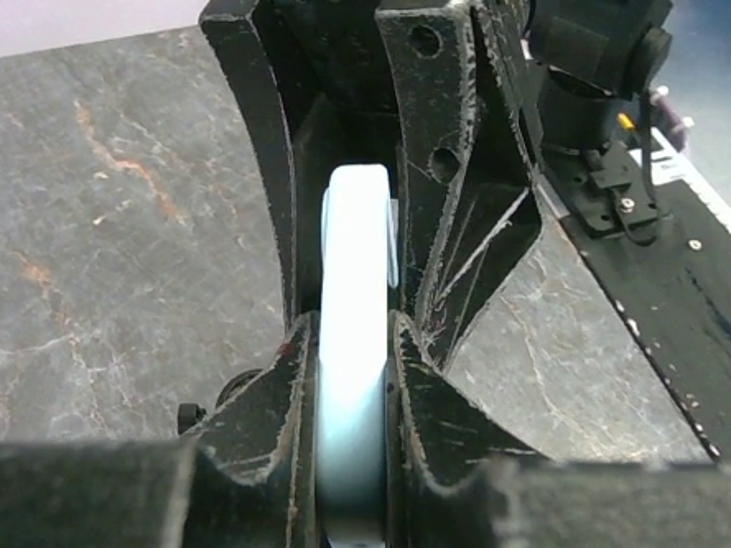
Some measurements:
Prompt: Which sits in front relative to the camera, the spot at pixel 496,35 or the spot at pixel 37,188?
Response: the spot at pixel 496,35

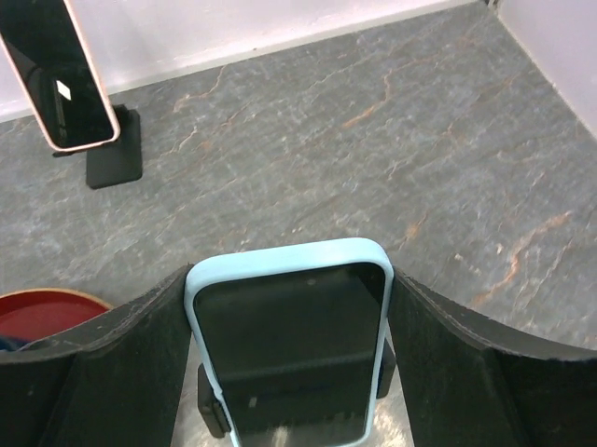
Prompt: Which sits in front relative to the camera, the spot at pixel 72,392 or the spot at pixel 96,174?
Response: the spot at pixel 72,392

